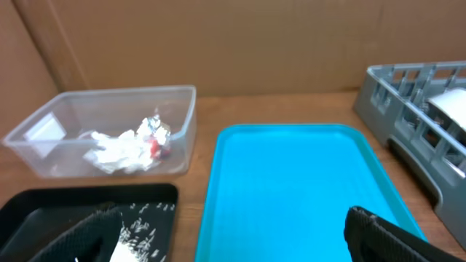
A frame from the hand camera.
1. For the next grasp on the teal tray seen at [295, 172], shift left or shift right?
right
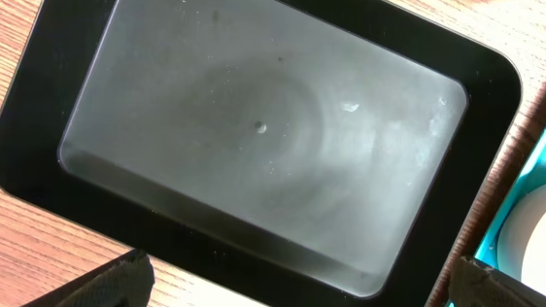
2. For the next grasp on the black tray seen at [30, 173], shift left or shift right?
left
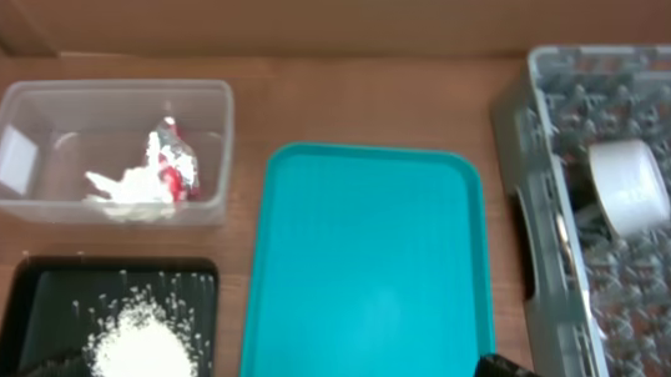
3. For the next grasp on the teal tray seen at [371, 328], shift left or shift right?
right
